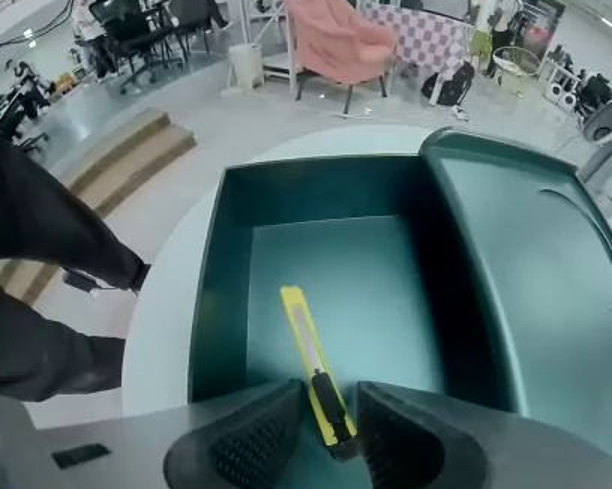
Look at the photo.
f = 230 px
How far is the surface at (230, 101) from me, looking through this camera? Measure in feet. Digits only.
6.7
If you stretched a string from the surface at (353, 120) straight to the surface at (203, 153), how long would it be? Measure in feet. Digits only.
3.9
Which one is closer up, the surface at (353, 120) or the surface at (309, 417)?
surface at (309, 417)
Estimate how far from the lens the surface at (392, 107) is. Measure in feet. Digits only.
6.1
Is the separation between the surface at (203, 153) and the camera under 7 feet?
Yes.
Checking: how far is the surface at (335, 102) from my camera right now? Measure in feet. Digits only.
6.3
